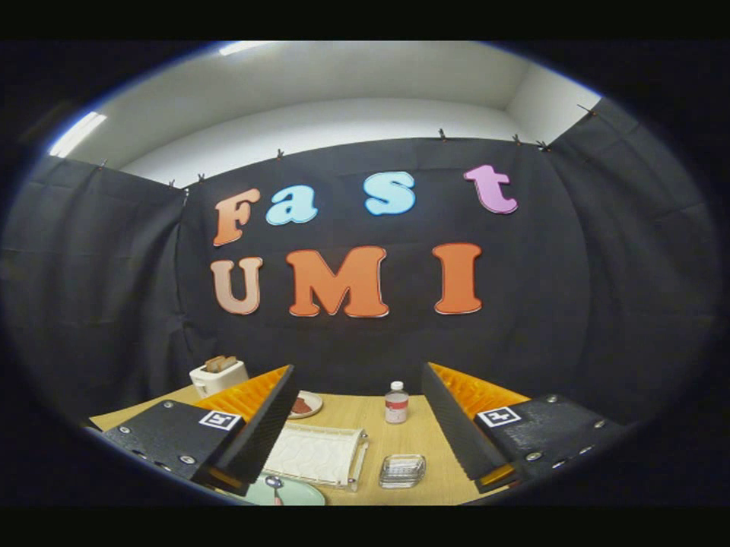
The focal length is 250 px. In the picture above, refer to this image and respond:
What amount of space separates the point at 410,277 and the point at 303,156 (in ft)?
2.308

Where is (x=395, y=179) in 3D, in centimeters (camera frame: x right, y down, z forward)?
(10.9, -38.2, 82.3)

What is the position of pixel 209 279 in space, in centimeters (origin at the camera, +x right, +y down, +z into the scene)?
(-71.0, 2.7, 98.4)

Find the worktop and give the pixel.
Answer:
(424, 449)

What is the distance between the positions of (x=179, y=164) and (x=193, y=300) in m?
1.205

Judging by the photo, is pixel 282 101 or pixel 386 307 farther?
pixel 282 101

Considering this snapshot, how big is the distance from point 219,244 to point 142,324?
0.626 meters

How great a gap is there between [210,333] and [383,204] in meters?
1.005

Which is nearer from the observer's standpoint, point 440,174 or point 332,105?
point 440,174

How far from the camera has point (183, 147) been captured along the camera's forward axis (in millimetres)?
1262

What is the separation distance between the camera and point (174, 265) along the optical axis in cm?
102.8

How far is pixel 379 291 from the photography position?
2.686 ft

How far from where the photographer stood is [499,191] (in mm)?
764

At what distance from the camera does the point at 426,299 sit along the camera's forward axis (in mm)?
792

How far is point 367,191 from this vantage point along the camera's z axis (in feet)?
2.758

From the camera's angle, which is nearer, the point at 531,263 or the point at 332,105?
the point at 531,263

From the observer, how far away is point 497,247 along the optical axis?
758 millimetres

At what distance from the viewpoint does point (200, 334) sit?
997 millimetres
